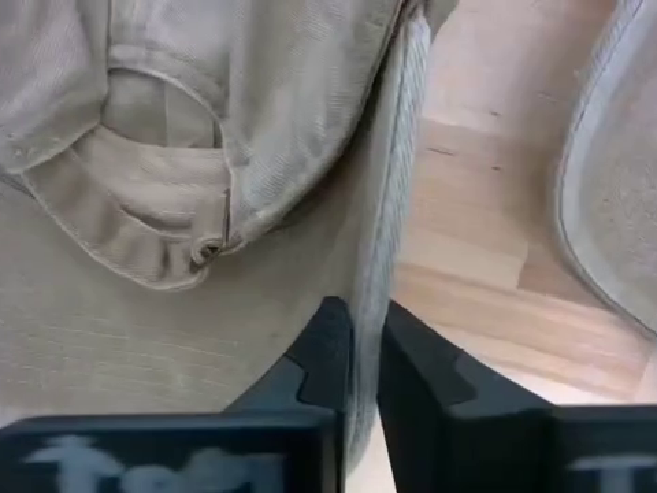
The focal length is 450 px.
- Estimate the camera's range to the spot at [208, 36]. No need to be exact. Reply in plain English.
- It's 12 cm away.
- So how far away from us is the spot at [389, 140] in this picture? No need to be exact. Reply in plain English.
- It's 10 cm away.
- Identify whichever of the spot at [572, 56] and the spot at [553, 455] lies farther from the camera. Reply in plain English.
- The spot at [572, 56] is the farther one.
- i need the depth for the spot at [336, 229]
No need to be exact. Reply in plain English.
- Its depth is about 13 cm.
